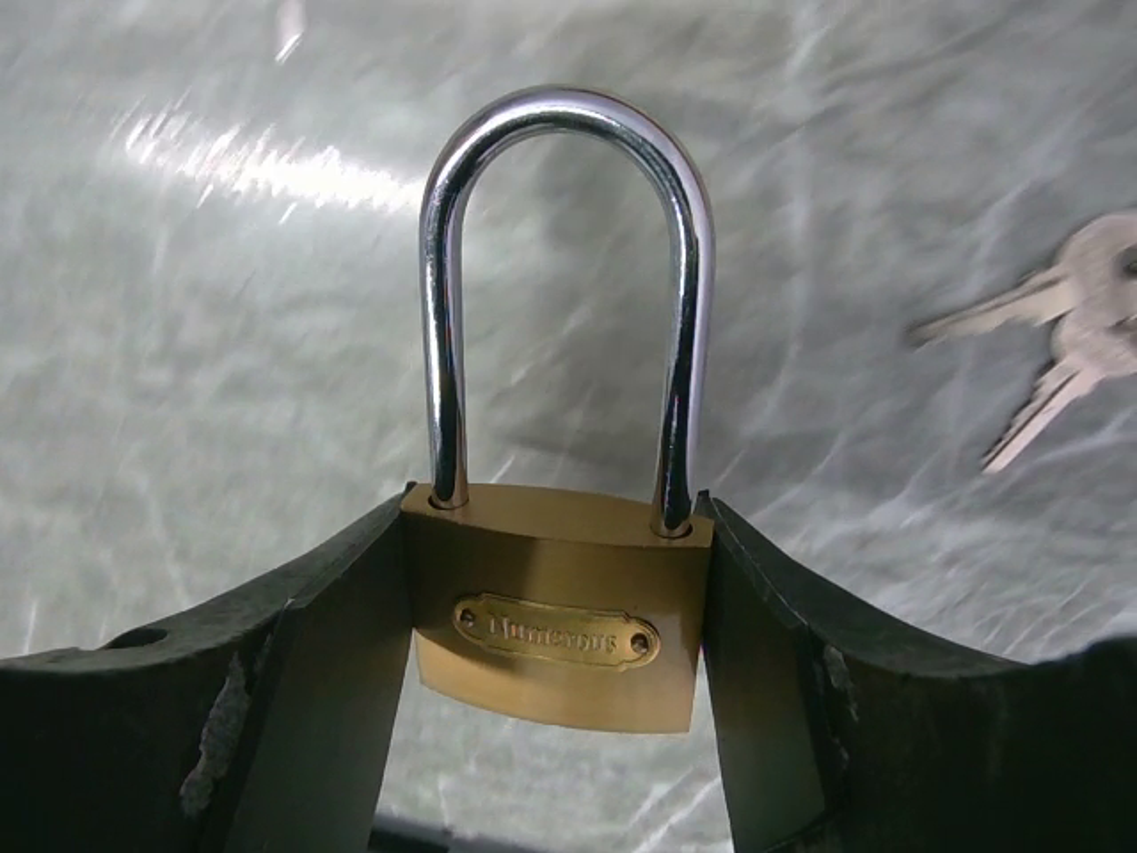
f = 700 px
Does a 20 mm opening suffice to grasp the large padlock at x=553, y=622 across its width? No
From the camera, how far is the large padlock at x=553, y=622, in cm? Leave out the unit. 12.0
